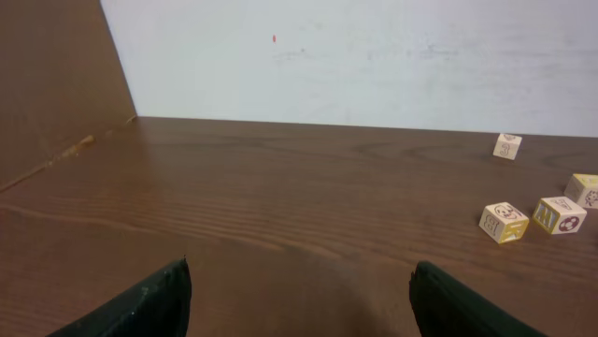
Tell me how wide the G-topped block at pixel (503,223) is. Measure in cm. No need to be exact. Answer: 5 cm
